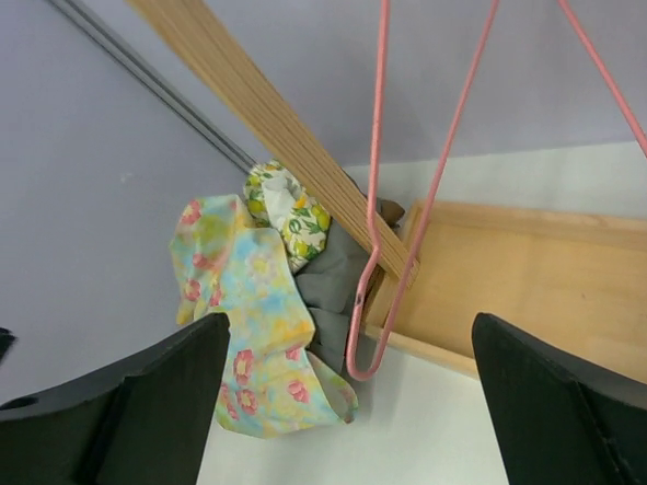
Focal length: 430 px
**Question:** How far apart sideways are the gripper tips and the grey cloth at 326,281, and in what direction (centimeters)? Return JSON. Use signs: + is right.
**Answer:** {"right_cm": -3.4}

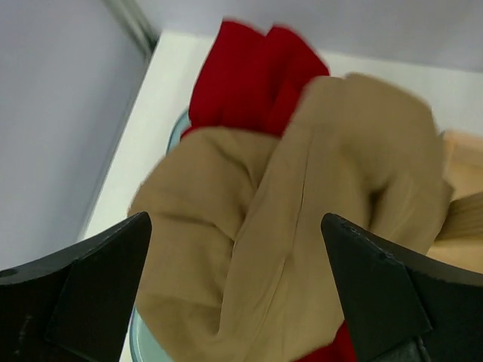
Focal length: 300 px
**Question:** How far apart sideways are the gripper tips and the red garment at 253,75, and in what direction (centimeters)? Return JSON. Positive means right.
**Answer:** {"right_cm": 1.4}

